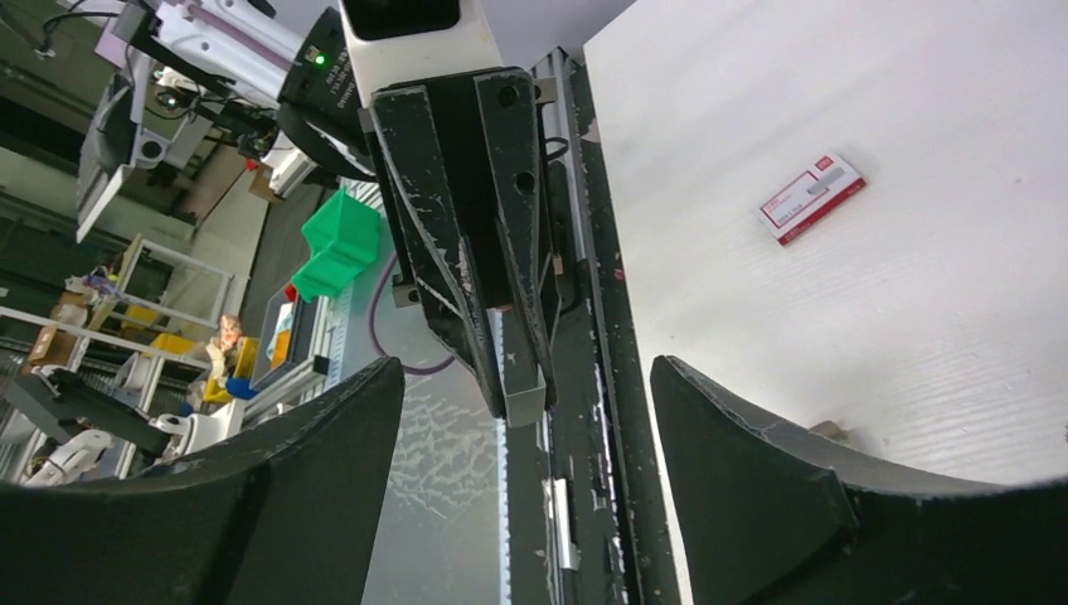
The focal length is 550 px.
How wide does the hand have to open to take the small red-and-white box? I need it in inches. 1.5 inches.
